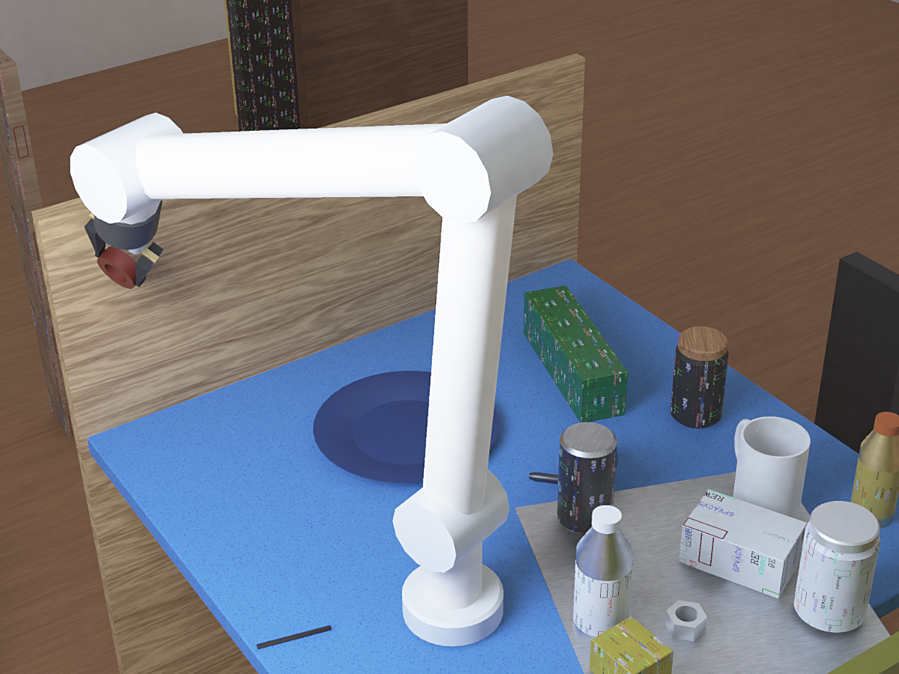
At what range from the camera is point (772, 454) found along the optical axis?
1.789 meters

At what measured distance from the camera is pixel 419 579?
5.398ft

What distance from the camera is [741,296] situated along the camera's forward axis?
3.687 m

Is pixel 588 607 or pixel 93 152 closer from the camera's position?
pixel 93 152

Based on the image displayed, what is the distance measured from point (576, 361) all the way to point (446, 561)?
475 millimetres

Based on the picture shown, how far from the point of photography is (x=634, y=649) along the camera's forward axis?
1536 mm

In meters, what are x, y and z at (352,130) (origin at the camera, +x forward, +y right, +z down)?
(1.361, -0.089, -0.189)

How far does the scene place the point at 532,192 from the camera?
217.7 centimetres

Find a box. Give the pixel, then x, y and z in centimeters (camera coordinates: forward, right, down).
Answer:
(742, 543), at (165.5, 32.6, 23.0)

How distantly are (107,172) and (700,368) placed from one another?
2.596 feet

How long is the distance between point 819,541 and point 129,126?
0.833 m

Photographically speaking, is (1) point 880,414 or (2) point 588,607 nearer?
(2) point 588,607

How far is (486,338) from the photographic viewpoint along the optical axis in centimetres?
139.6

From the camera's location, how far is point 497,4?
534.5 centimetres

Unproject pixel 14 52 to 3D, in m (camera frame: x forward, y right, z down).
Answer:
(4.697, -1.374, -0.901)

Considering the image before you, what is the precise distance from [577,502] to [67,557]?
151.1 centimetres

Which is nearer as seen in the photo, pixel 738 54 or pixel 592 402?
pixel 592 402

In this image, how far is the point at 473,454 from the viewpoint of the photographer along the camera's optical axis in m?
1.483
